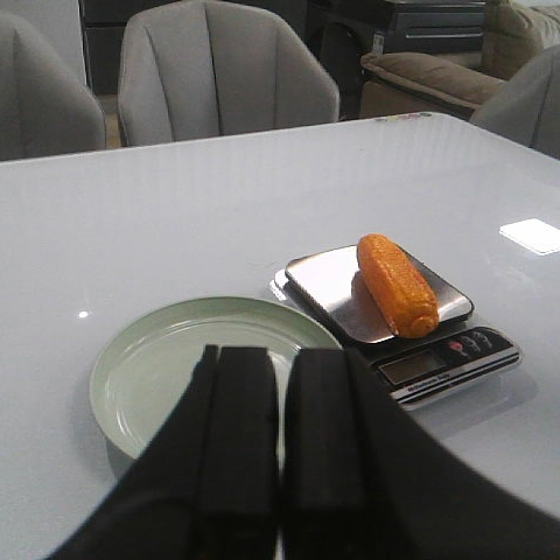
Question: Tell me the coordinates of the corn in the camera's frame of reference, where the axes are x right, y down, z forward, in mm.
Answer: 98, 35, 460

